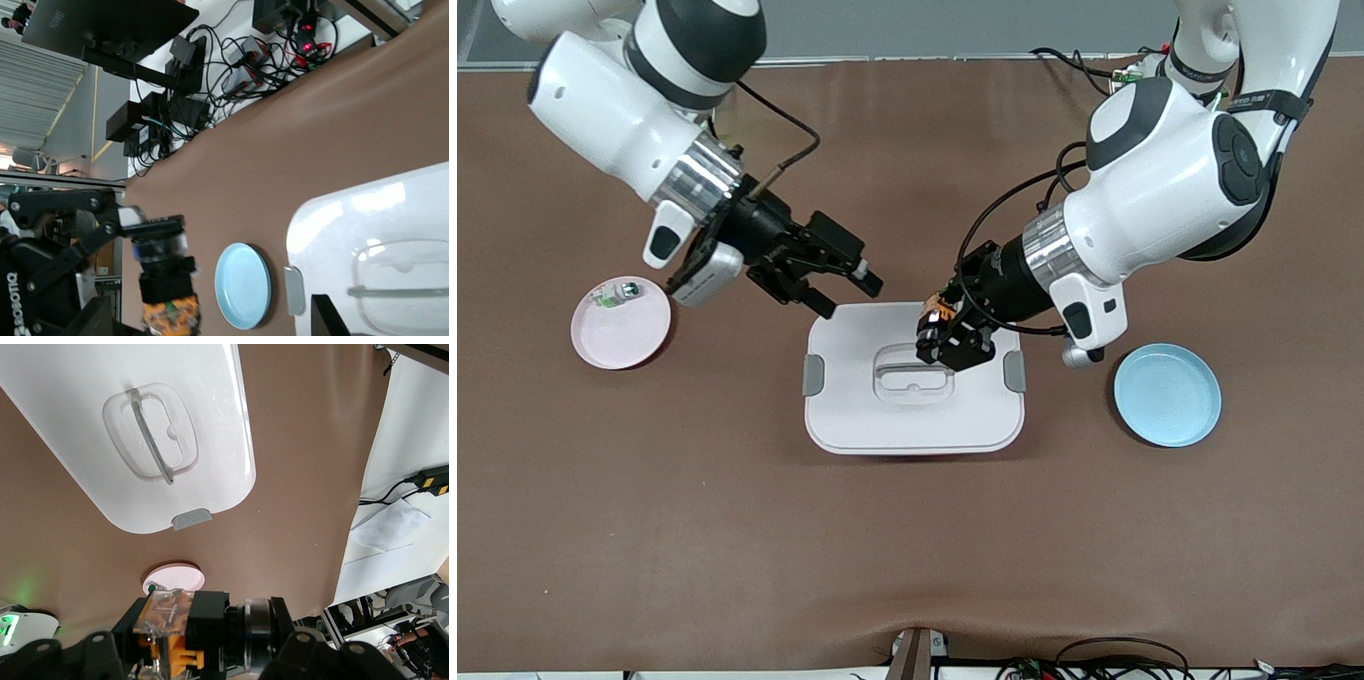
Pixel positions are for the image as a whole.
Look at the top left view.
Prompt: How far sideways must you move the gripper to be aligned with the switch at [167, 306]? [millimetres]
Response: 26 left

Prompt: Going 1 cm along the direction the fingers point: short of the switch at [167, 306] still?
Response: yep

